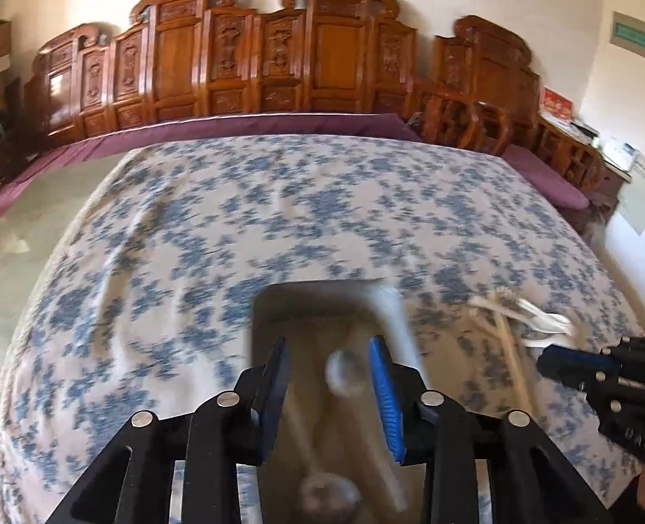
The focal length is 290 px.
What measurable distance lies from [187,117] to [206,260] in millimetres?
1093

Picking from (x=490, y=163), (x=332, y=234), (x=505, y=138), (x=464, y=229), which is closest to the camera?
(x=332, y=234)

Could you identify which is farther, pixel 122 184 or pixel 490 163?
pixel 490 163

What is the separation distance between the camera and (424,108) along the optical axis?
102.1 cm

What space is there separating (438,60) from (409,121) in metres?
0.394

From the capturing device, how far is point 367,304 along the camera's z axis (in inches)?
10.32

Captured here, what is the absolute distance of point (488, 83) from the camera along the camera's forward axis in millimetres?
1107

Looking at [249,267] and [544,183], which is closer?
[249,267]

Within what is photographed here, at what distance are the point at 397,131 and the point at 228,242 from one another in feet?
3.040

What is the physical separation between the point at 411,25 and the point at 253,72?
0.764 m

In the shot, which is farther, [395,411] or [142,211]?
[142,211]

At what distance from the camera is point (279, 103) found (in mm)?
1116

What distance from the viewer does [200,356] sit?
9.38 inches

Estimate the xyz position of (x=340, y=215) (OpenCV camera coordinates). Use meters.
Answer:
(0.025, -0.064, 0.403)

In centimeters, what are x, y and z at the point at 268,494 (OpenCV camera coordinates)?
(-4.0, 16.7, 16.0)

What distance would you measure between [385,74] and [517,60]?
0.797 metres

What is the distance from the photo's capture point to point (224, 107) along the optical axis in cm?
109.1

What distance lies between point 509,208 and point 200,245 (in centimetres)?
54.3

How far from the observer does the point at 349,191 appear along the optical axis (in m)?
0.452

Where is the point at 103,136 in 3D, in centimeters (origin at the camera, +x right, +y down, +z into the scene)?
(-102.3, -59.3, 98.4)

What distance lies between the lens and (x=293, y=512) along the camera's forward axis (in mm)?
150

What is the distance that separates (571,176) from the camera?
3.308 ft

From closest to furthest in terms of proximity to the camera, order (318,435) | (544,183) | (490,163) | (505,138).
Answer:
1. (318,435)
2. (490,163)
3. (505,138)
4. (544,183)
